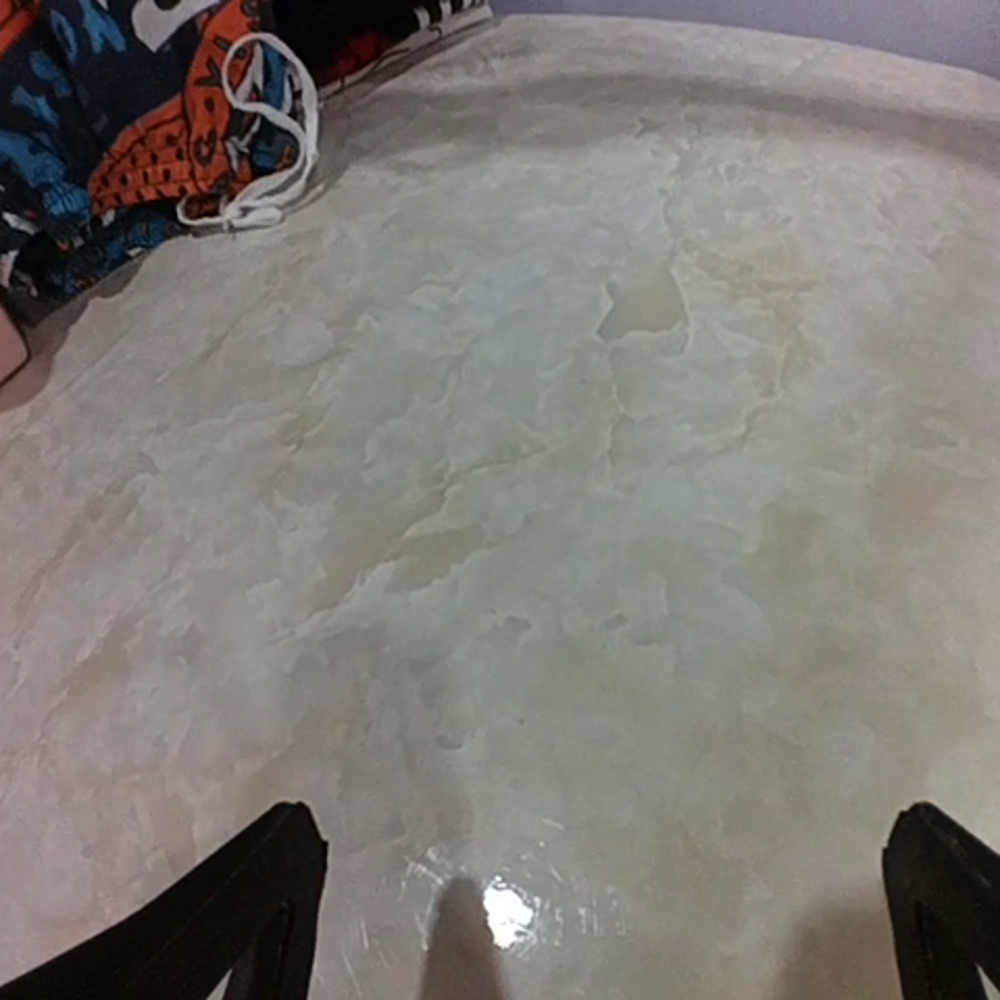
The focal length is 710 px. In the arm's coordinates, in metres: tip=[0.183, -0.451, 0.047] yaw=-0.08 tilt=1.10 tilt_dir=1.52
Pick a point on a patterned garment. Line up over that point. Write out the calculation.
Patterned garment: pixel (90, 115)
Spot straight below the gripper: (618, 888)
Error right in the image ≈ -0.236 m
Error up in the image ≈ 0.270 m
Image right, in the arm's axes = (cos(yaw), sin(yaw)) = (cos(-0.08), sin(-0.08)) = (0.997, -0.080)
Image up, in the arm's axes = (-sin(yaw), cos(yaw)) = (0.080, 0.997)
Move = error right × image right + error up × image up = -0.236 × (0.997, -0.080) + 0.270 × (0.080, 0.997) = (-0.214, 0.288) m
New position = tip + move = (0.183, -0.451) + (-0.214, 0.288) = (-0.031, -0.163) m
Distance to move = √((-0.214)² + 0.288²) = 0.359 m
Lined up before the move (within 0.02 m)? 0.359 ≥ 0.02, so no
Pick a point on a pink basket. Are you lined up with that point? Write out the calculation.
Pink basket: pixel (3, 353)
Spot straight below the gripper: (618, 888)
Error right in the image ≈ -0.286 m
Error up in the image ≈ 0.189 m
Image right, in the arm's axes = (cos(yaw), sin(yaw)) = (cos(-0.08), sin(-0.08)) = (0.997, -0.080)
Image up, in the arm's axes = (-sin(yaw), cos(yaw)) = (0.080, 0.997)
Move = error right × image right + error up × image up = -0.286 × (0.997, -0.080) + 0.189 × (0.080, 0.997) = (-0.270, 0.211) m
New position = tip + move = (0.183, -0.451) + (-0.270, 0.211) = (-0.087, -0.240) m
Distance to move = √((-0.270)² + 0.211²) = 0.343 m
Lined up (within 0.02 m)? 0.343 ≥ 0.02, so no
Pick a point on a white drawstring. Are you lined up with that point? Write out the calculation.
White drawstring: pixel (257, 207)
Spot straight below the gripper: (618, 888)
Error right in the image ≈ -0.174 m
Error up in the image ≈ 0.285 m
Image right, in the arm's axes = (cos(yaw), sin(yaw)) = (cos(-0.08), sin(-0.08)) = (0.997, -0.080)
Image up, in the arm's axes = (-sin(yaw), cos(yaw)) = (0.080, 0.997)
Move = error right × image right + error up × image up = -0.174 × (0.997, -0.080) + 0.285 × (0.080, 0.997) = (-0.151, 0.298) m
New position = tip + move = (0.183, -0.451) + (-0.151, 0.298) = (0.032, -0.153) m
Distance to move = √((-0.151)² + 0.298²) = 0.334 m
Lined up (within 0.02 m)? 0.334 ≥ 0.02, so no
